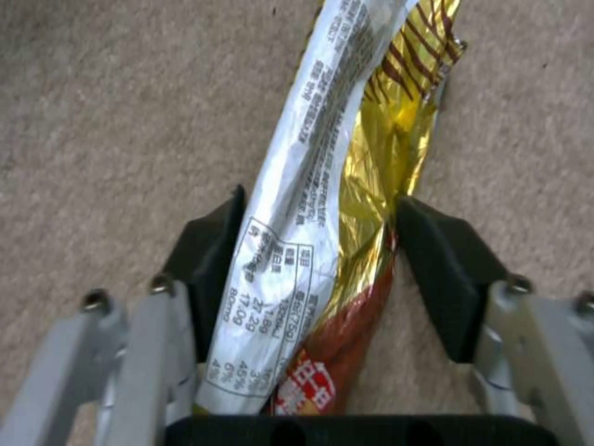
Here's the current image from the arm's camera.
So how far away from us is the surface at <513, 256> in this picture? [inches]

Roughly 4.9 inches.

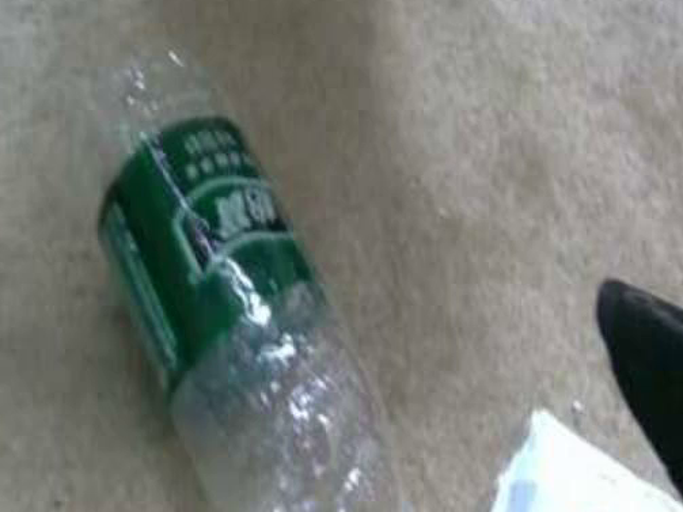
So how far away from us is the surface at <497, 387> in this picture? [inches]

Roughly 11.5 inches.

